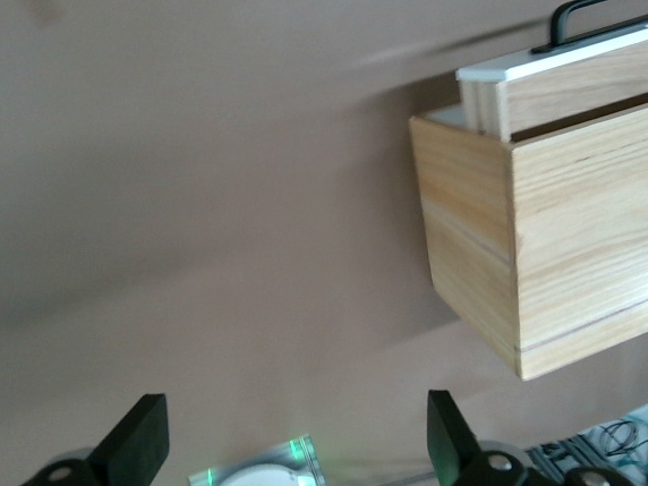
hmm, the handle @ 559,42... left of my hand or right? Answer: Right
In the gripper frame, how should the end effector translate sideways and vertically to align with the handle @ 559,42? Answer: 20.8 cm right and 20.7 cm up
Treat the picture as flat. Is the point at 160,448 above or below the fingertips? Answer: Below
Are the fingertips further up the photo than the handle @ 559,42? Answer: No
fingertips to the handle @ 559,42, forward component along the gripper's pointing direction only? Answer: 22.8 cm
